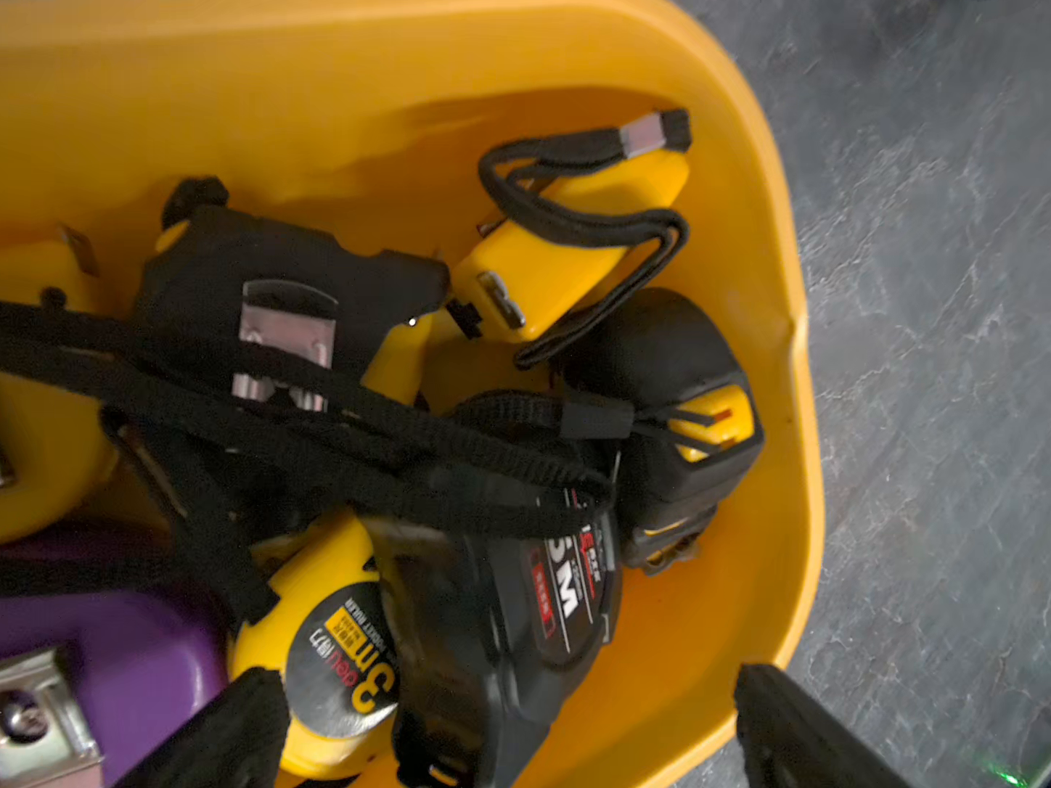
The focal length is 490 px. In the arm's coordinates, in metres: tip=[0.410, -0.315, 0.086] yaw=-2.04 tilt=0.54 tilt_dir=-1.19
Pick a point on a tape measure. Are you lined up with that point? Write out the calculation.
Tape measure: pixel (324, 639)
Where the gripper would land: (491, 686)
Error right in the picture ≈ -0.030 m
Error up in the picture ≈ 0.000 m
Picture right, in the arm's axes = (cos(yaw), sin(yaw)) = (cos(-2.04), sin(-2.04)) = (-0.452, -0.892)
Picture up, in the arm's axes = (-sin(yaw), cos(yaw)) = (0.892, -0.452)
Move = error right × picture right + error up × picture up = -0.030 × (-0.452, -0.892) + 0.000 × (0.892, -0.452) = (0.014, 0.027) m
Goal = tip + move = (0.410, -0.315) + (0.014, 0.027) = (0.424, -0.288) m
Distance to move = √(0.014² + 0.027²) = 0.030 m
Lined up (within 0.02 m)? 0.030 ≥ 0.02, so no
